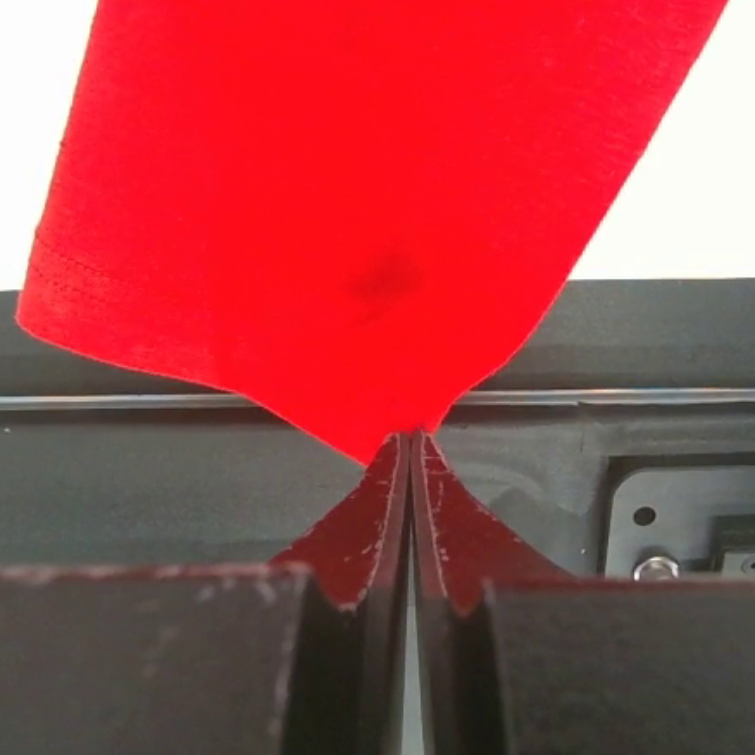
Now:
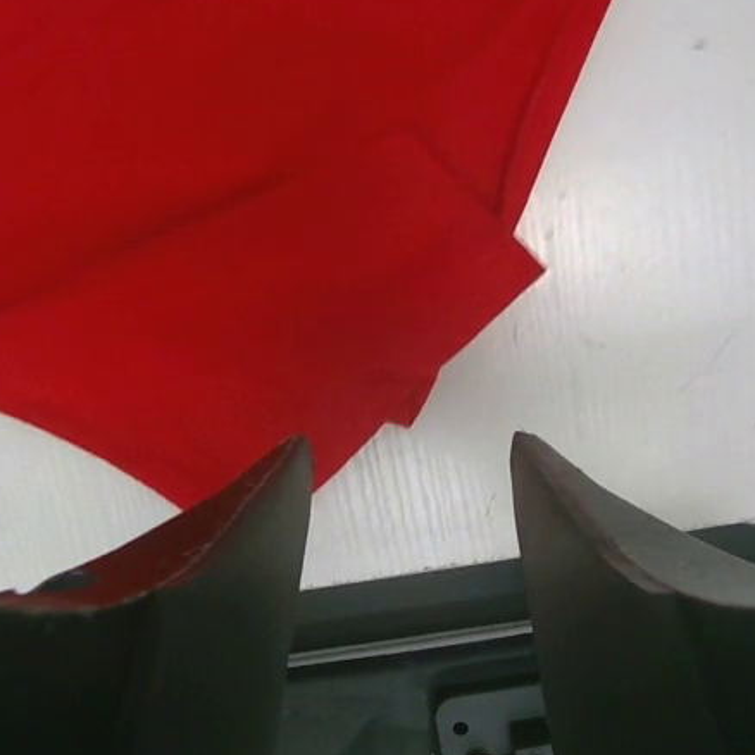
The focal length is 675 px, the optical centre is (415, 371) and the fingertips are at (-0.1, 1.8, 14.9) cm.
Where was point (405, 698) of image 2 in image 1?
[568, 465]
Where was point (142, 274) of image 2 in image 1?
out of view
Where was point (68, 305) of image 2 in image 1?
out of view
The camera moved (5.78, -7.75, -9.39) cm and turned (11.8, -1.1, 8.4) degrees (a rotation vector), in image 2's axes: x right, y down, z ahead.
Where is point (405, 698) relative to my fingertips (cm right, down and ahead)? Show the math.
Same point in image 1: (568, 465)
Lens distortion: small
With the camera's turn undone = (568, 465) rotated by (-11.8, 1.1, -8.4) degrees = (613, 587)
Disparity in x = 613 - 405 = 208 px
Pixels from centre = 613 - 415 = 198 px
Depth = (focal length * move right - pixels from centre * move ahead) / disparity = (675 * 5.78 - 198 * (-9.39)) / 208 = (3901.5 - (-1859.22)) / 208 = 5760.72 / 208 = 27.7 cm
Right of the camera: about -0.4 cm
Down from the camera: about 13.6 cm
From the fingertips = (right, down, depth) - fingertips = (-0.4, 13.6, 27.7) - (-0.1, 1.8, 14.9) = (-0.3, 11.8, 12.8) cm
Between the fingers? no
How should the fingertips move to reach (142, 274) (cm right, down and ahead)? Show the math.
Same point in image 1: out of view, so can't triangulate
Depth: about 24.0 cm
Right of the camera = (x - centre x) * depth / focal length = (142 - 415) * 24.0 / 675 = -9.7 cm
Down from the camera = (y - centre y) * depth / focal length = (274 - 371) * 24.0 / 675 = -3.4 cm
From the fingertips = (right, down, depth) - fingertips = (-9.7, -3.4, 24.0) - (-0.1, 1.8, 14.9) = (-9.6, -5.2, 9.1) cm
Between the fingers? no
